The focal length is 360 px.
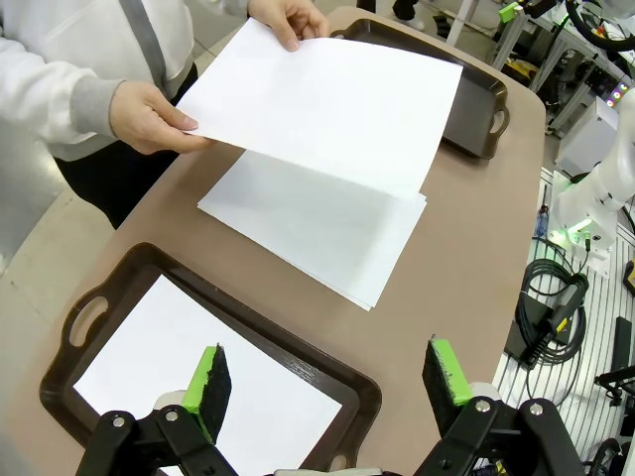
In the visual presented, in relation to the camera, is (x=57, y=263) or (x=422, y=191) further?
(x=57, y=263)

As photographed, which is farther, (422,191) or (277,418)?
(422,191)

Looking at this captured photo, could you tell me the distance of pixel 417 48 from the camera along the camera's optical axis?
73.2cm

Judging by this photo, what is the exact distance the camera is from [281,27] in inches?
15.69

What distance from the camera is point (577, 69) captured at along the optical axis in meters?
1.716

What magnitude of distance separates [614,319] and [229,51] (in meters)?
1.032

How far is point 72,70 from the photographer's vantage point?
13.25 inches

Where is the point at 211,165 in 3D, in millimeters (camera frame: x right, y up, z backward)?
(-167, 120, -551)

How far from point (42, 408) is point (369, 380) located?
468mm

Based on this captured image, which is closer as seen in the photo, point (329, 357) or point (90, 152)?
point (329, 357)

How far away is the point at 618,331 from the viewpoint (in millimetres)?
650

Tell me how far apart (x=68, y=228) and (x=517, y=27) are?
8.351 feet

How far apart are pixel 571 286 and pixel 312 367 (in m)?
0.617

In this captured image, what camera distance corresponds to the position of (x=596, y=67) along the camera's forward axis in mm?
1488

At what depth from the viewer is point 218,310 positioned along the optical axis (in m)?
0.452

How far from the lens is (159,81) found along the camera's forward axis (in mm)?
532

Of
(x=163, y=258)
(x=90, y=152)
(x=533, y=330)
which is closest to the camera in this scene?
(x=163, y=258)

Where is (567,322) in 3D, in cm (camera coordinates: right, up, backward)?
(53.3, -17.7, -61.3)

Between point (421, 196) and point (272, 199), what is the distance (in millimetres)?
241

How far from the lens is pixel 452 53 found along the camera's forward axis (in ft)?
2.464

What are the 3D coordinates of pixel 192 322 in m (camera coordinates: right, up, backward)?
(-0.161, -0.109, -0.442)

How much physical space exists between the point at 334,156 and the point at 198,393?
10.73 inches

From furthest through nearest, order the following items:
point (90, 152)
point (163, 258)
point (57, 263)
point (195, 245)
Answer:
point (57, 263) > point (90, 152) > point (195, 245) > point (163, 258)
